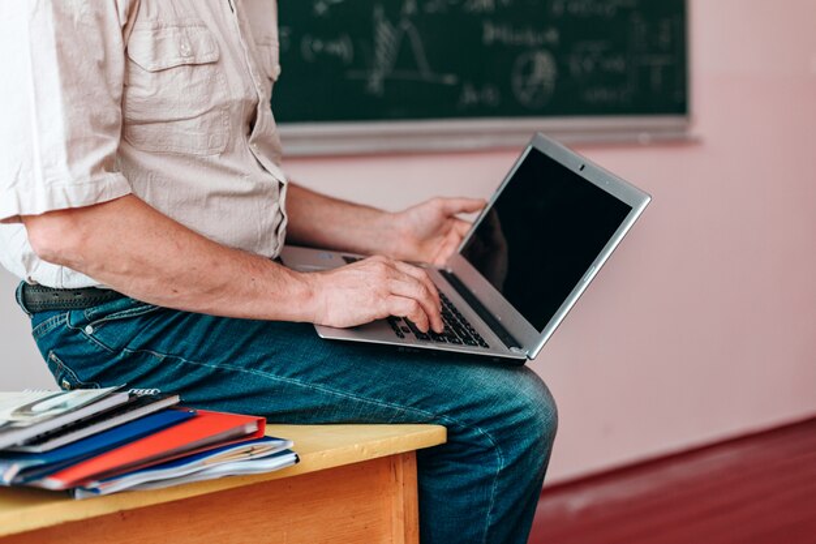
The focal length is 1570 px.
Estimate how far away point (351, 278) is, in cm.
157.4
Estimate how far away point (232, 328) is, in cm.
158.2
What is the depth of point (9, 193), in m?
1.410
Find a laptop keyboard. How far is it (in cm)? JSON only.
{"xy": [449, 318], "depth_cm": 170.6}
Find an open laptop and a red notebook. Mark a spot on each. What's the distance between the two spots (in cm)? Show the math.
Open laptop: pixel (512, 257), depth: about 180.0 cm
Red notebook: pixel (162, 446), depth: about 138.4 cm
Gap across the image: about 37.8 cm
Depth gap = 180.0 - 138.4 = 41.6 cm
Distance = sqrt(gap across the image^2 + depth gap^2) = sqrt(37.8^2 + 41.6^2) = 56.2 cm
